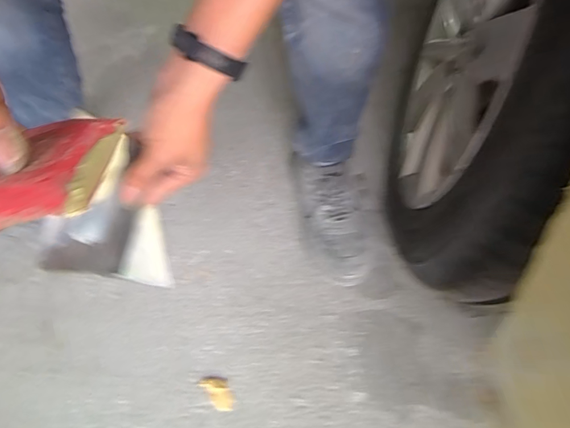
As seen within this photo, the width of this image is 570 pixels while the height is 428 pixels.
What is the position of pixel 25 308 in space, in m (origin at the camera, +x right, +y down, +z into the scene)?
(-0.403, 0.145, 0.575)

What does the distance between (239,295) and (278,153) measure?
0.944 ft

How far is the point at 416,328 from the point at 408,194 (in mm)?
212

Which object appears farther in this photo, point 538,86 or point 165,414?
point 165,414

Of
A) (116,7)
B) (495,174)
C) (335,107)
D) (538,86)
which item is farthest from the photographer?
(116,7)

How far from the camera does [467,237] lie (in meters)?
0.355

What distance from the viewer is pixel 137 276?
369mm

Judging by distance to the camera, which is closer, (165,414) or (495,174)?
(495,174)

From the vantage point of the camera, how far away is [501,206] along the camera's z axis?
1.018 feet

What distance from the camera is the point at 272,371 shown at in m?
0.577

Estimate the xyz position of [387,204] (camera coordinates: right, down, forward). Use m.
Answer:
(0.171, -0.019, 0.671)

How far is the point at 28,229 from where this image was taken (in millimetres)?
595

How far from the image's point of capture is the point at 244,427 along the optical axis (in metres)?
0.537

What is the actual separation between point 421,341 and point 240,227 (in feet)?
1.083

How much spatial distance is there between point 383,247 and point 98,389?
478 mm

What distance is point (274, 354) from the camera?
58.8cm

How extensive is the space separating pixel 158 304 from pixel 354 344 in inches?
11.82

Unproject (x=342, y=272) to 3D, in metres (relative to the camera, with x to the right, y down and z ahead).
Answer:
(0.087, 0.087, 0.614)

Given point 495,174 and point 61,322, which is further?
point 61,322

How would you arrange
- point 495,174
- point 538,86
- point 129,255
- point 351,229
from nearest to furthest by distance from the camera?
point 538,86
point 495,174
point 129,255
point 351,229

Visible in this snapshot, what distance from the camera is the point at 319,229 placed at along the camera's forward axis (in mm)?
625

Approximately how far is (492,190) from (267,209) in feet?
1.387

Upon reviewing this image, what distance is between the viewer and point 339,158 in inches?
24.11
